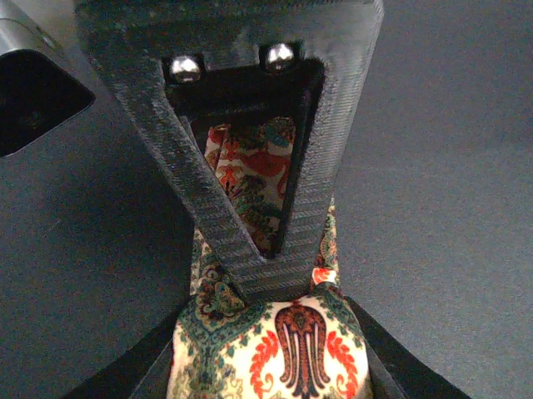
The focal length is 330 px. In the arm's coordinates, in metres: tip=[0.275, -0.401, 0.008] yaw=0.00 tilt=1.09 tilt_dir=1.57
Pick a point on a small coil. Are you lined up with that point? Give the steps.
Small coil: pixel (275, 349)
Where the gripper would land if it went straight down: (269, 314)
Error right in the picture ≈ 0.002 m
Error up in the picture ≈ -0.015 m
Picture right, in the arm's axes = (cos(yaw), sin(yaw)) = (cos(0.00), sin(0.00)) = (1.000, 0.000)
Picture up, in the arm's axes = (-sin(yaw), cos(yaw)) = (0.000, 1.000)
Move = error right × picture right + error up × picture up = 0.002 × (1.000, 0.000) + (-0.015) × (0.000, 1.000) = (0.002, -0.015) m
New position = tip + move = (0.275, -0.401) + (0.002, -0.015) = (0.277, -0.416) m
Length of the move = √(0.002² + (-0.015)²) = 0.015 m
Lined up (within 0.02 m)? 0.015 < 0.02, so yes
